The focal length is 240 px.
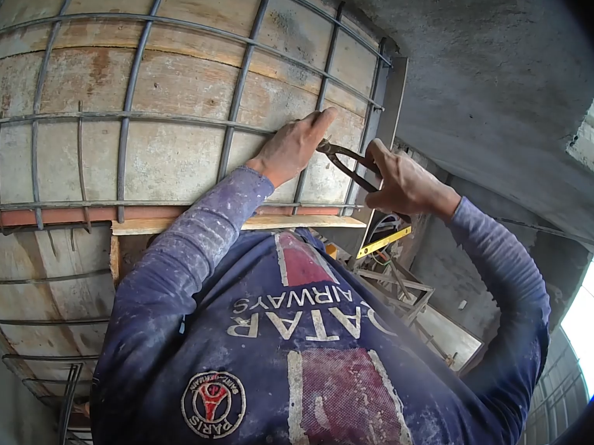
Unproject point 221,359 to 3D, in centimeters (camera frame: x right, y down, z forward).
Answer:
(-5.8, 11.0, 16.0)

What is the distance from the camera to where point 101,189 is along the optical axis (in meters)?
0.25

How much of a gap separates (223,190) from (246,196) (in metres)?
0.03

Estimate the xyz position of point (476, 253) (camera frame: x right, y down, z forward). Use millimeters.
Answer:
(245, 41, 253)

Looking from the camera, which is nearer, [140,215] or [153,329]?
[153,329]

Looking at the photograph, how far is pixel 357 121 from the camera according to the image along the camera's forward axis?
51.6cm

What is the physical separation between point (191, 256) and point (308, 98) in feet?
1.14

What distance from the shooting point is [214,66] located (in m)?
0.28

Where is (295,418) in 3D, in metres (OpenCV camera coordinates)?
(0.004, 0.134, 0.123)

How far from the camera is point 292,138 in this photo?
1.108ft

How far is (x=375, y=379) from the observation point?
156 millimetres

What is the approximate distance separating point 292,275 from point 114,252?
0.24 m

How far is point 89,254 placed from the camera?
341mm

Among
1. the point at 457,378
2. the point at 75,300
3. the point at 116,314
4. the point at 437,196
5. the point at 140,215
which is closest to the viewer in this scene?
the point at 457,378

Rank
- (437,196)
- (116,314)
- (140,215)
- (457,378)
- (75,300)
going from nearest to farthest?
(457,378) < (116,314) < (437,196) < (140,215) < (75,300)

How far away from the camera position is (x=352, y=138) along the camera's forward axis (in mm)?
525

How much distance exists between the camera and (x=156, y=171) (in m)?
0.30

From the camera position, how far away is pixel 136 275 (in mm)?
221

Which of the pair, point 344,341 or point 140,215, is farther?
point 140,215

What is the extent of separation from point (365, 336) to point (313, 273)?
0.11m

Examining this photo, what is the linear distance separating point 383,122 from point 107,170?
0.62 meters

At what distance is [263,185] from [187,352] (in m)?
0.24
